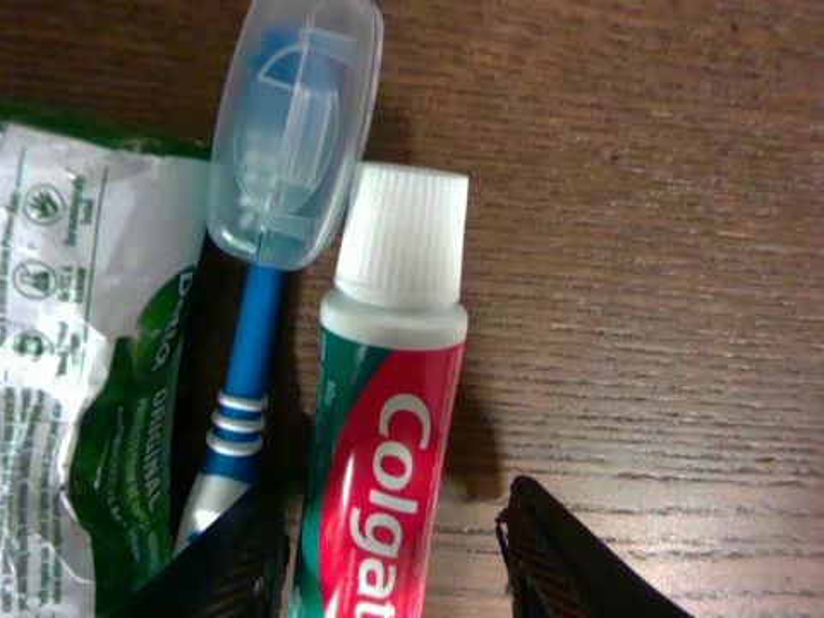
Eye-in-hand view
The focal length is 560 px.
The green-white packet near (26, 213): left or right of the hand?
Easy: left.
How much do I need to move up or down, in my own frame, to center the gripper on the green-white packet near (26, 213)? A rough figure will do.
54 mm up in the wrist view.
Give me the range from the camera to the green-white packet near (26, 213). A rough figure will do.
The green-white packet near (26, 213) sits about 64 mm away.
